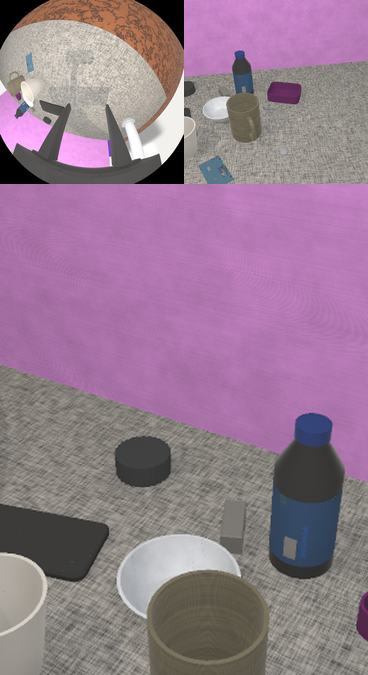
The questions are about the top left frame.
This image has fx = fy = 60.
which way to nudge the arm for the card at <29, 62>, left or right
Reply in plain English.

The side of the gripper that the card at <29, 62> is on is the left.

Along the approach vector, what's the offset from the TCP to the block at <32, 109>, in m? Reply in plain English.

The block at <32, 109> lies ahead of the gripper tips, along the gripper axis, by 0.081 m.

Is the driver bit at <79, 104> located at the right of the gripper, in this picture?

No.

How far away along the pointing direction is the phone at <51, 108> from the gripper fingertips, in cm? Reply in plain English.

The approach-axis offset between the TCP and the phone at <51, 108> is 9.3 cm.

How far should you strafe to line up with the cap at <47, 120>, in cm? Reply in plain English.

The left-right offset of the cap at <47, 120> with respect to the end effector is 28.2 cm to the left.

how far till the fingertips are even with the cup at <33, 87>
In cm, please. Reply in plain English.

Measured along the approach axis, the fingertips are short of the cup at <33, 87> by 4.3 cm.

